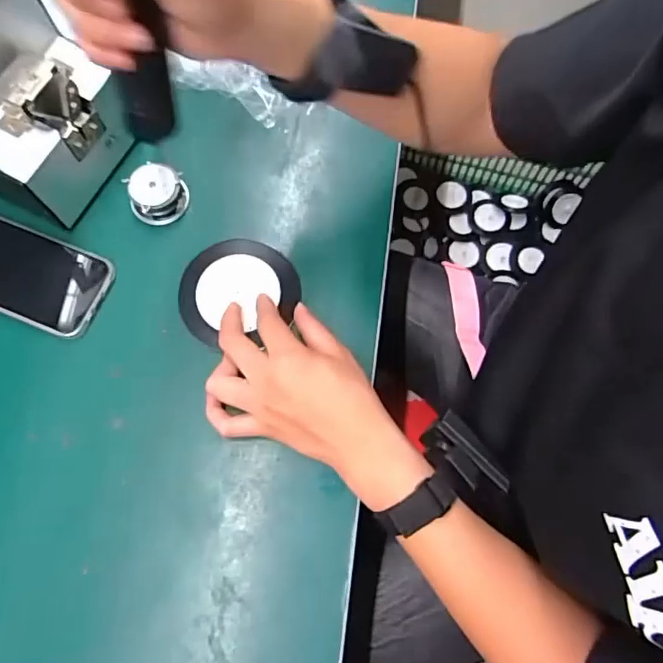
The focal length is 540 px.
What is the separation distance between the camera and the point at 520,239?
124.5cm

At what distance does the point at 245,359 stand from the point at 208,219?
166 millimetres

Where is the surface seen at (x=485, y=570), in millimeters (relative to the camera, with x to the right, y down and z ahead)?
(104, 161, 365)

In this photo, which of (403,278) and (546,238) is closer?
(403,278)

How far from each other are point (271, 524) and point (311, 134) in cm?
34.4

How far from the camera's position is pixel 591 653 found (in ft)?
1.08

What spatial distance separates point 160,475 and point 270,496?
0.09 meters

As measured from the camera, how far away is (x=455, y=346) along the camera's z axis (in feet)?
2.01

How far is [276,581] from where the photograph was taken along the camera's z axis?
1.314ft

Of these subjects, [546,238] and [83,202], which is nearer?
[83,202]

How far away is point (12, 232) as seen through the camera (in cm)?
46.4

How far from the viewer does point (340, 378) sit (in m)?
0.39

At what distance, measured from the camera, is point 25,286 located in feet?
1.48

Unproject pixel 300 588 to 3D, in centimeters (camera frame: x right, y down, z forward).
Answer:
(-2.3, 19.0, 39.9)

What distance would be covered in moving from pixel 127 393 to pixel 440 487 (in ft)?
0.83

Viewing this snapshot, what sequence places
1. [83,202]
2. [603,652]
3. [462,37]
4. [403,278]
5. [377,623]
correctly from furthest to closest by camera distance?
[403,278], [377,623], [83,202], [462,37], [603,652]

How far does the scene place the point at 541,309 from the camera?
35.4 cm

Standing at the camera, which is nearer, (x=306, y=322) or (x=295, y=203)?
(x=306, y=322)

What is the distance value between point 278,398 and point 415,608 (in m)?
0.29

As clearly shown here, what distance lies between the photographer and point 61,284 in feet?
1.48

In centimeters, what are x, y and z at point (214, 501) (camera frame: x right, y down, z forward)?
(-9.0, 13.1, 41.6)

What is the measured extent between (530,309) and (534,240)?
0.95 metres

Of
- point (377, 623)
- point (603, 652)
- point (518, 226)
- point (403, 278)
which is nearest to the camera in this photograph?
point (603, 652)
